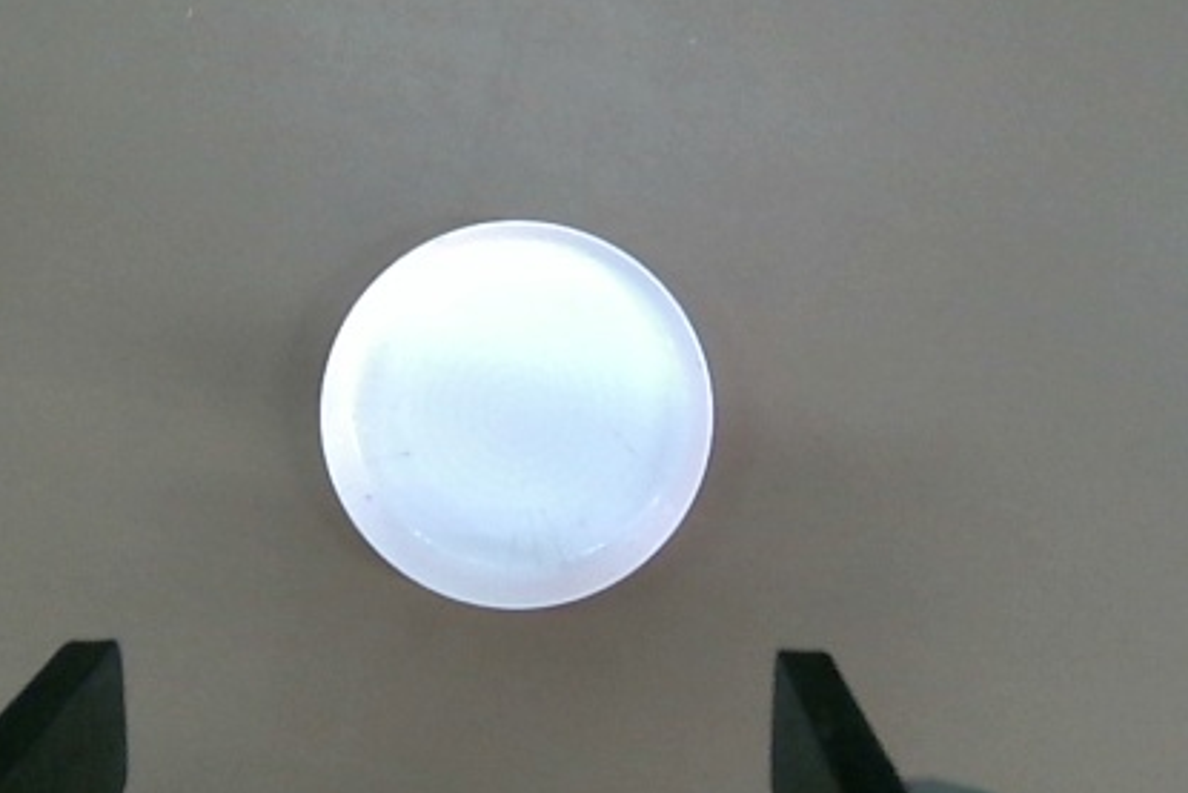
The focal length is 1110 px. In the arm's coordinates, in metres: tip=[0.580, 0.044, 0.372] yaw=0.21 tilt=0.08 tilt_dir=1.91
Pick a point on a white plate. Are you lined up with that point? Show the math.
White plate: pixel (513, 396)
Where the gripper would land: (509, 368)
Error right in the image ≈ 0.002 m
Error up in the image ≈ -0.013 m
Image right, in the arm's axes = (cos(yaw), sin(yaw)) = (cos(0.21), sin(0.21)) = (0.978, 0.208)
Image up, in the arm's axes = (-sin(yaw), cos(yaw)) = (-0.208, 0.978)
Move = error right × image right + error up × image up = 0.002 × (0.978, 0.208) + (-0.013) × (-0.208, 0.978) = (0.005, -0.012) m
New position = tip + move = (0.580, 0.044) + (0.005, -0.012) = (0.585, 0.032) m
Distance to move = √(0.005² + (-0.012)²) = 0.013 m
Lined up (within 0.02 m)? 0.013 < 0.02, so yes
